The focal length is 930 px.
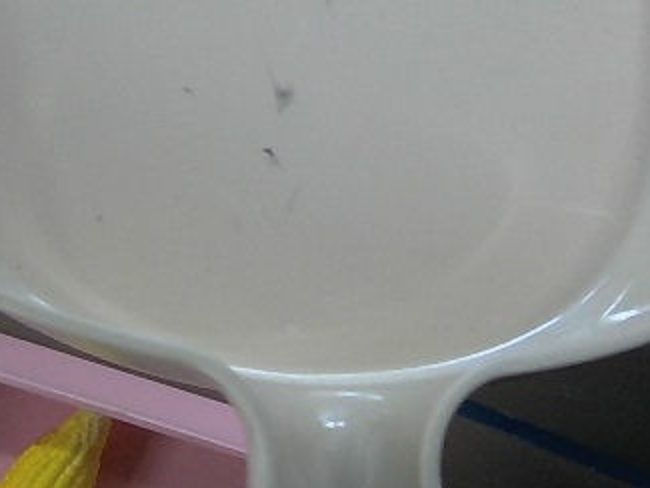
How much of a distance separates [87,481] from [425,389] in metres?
0.329

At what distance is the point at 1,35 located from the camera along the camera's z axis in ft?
0.753

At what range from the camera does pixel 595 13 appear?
0.842 ft

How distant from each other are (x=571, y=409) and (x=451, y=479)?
69 mm

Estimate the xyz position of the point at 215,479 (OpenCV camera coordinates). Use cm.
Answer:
(-5.5, 11.7, 46.3)

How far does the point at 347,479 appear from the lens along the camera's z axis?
15.1cm

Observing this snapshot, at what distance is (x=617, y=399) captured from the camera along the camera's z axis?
47.0cm

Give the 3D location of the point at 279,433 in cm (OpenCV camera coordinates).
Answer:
(-0.8, 3.1, 15.3)

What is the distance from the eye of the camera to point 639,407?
470 millimetres

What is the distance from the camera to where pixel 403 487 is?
151 millimetres

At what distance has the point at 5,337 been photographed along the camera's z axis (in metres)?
0.460

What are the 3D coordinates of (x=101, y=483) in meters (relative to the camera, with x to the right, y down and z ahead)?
(-0.113, 0.120, 0.463)

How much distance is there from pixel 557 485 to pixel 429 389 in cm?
33.8

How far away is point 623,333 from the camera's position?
0.199 meters

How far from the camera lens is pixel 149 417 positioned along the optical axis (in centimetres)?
37.0
